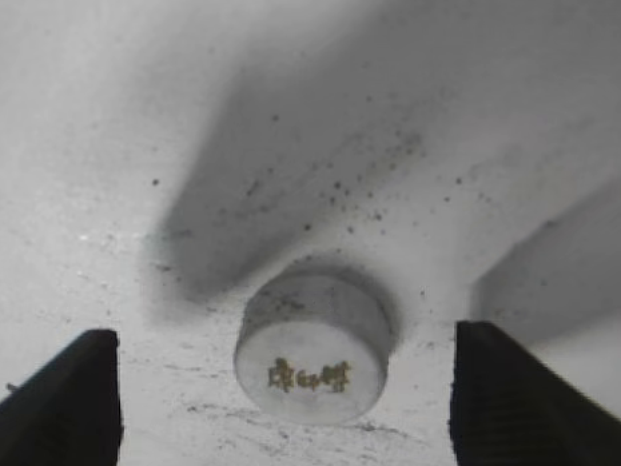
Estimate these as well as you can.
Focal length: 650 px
[INFO] the cap at <314, 346> camera distance: 4.6 inches
[INFO] the spot at <541, 190> depth: 4.1 inches
[INFO] the spot at <329, 438> minus the spot at <329, 283> depth: 1.1 inches
[INFO] Distance (the spot at <552, 419>, the cap at <314, 346>): 1.7 inches
[INFO] the spot at <485, 147> distance from viewpoint: 4.0 inches
